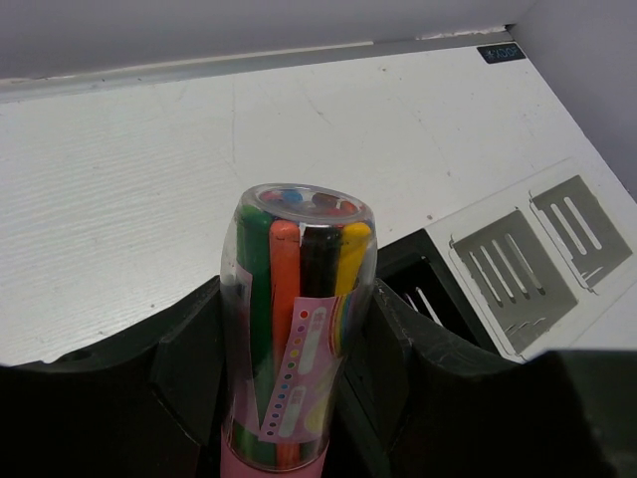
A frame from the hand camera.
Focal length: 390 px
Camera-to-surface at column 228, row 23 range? Approximately 38 cm.
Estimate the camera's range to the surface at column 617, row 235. Estimated at 31 cm.
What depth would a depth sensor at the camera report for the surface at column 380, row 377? 11 cm, roughly.
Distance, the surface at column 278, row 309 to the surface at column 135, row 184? Around 25 cm, point to point.
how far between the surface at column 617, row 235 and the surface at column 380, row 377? 30 cm
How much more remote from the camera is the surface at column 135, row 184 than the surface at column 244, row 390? By about 18 cm.
